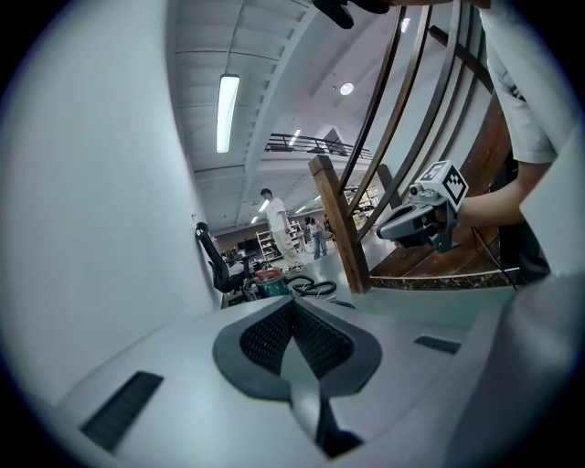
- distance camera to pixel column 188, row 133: 1.55 m
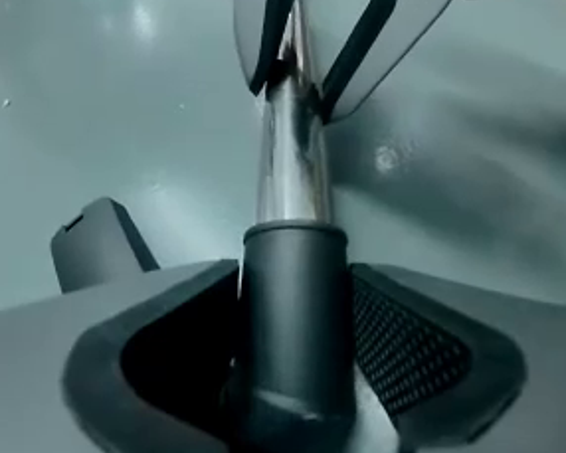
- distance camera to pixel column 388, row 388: 0.09 m
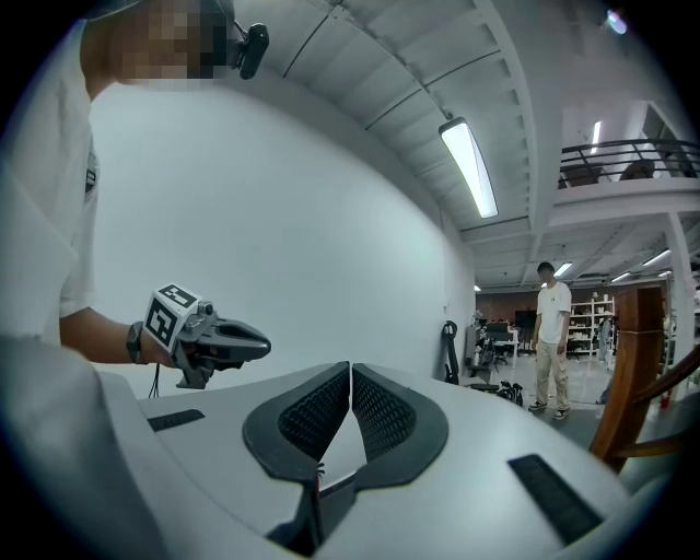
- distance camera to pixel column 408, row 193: 1.35 m
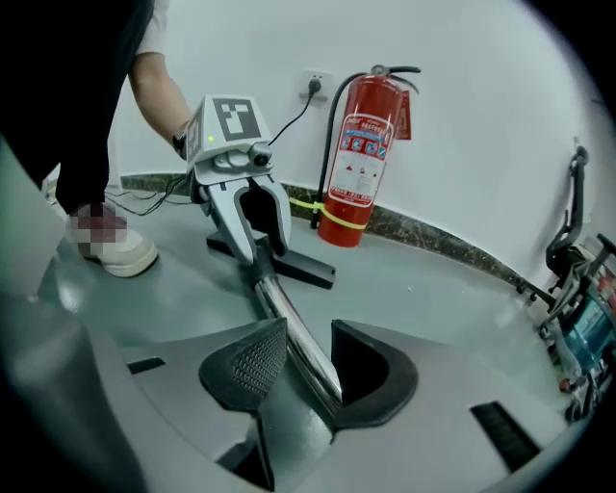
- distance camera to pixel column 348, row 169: 0.30 m
